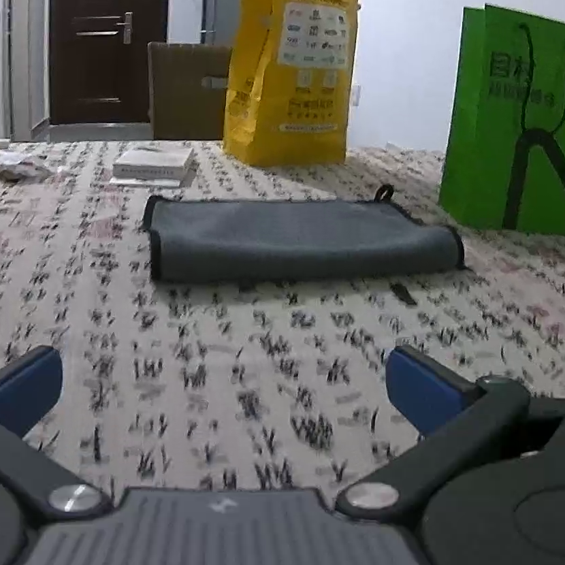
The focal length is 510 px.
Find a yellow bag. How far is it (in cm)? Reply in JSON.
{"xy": [290, 73], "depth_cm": 72.3}
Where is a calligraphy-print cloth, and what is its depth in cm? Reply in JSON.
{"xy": [188, 387], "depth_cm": 29.3}
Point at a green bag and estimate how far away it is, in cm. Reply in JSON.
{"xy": [525, 89], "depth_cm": 52.0}
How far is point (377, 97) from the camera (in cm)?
199.7
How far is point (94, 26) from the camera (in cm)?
454.6
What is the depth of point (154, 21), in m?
4.593
